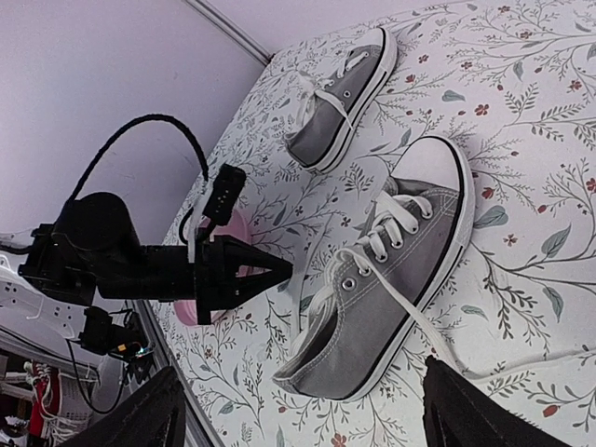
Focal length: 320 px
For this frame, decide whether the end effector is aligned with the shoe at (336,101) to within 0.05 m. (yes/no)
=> no
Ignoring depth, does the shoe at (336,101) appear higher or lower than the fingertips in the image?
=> higher
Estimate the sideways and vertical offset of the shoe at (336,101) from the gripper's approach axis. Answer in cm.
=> right: 5 cm, up: 6 cm
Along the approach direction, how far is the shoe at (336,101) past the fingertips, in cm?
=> roughly 34 cm
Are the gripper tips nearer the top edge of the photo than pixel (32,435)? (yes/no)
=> yes
